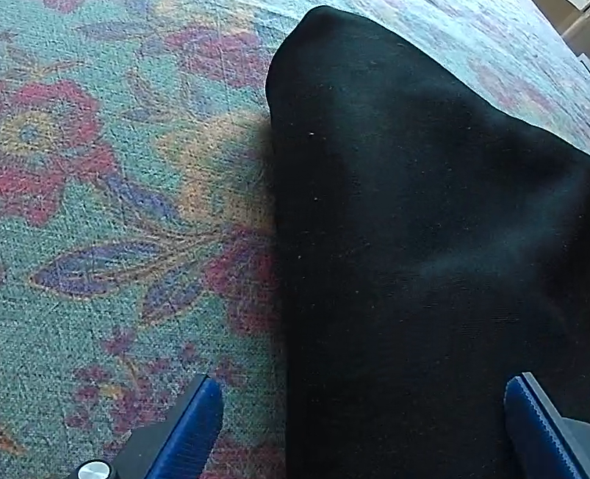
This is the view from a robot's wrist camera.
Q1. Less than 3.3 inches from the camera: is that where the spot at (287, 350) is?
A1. No

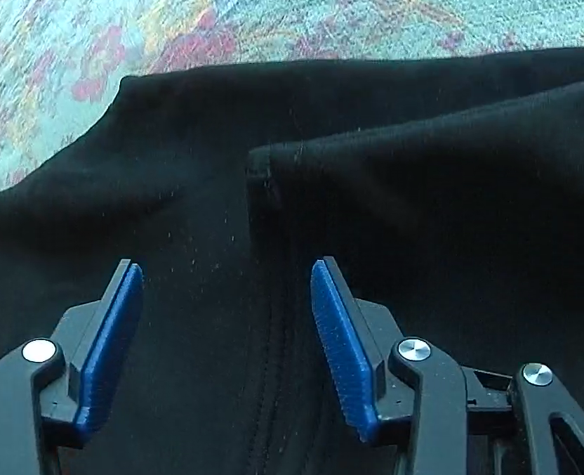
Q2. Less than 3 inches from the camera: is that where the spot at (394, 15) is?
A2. No

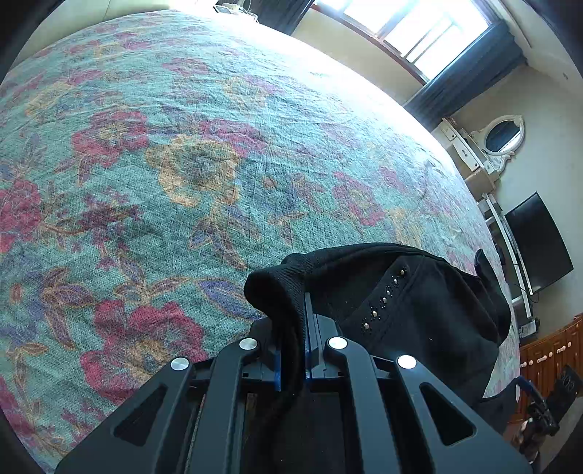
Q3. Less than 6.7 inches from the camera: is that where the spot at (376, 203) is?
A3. No

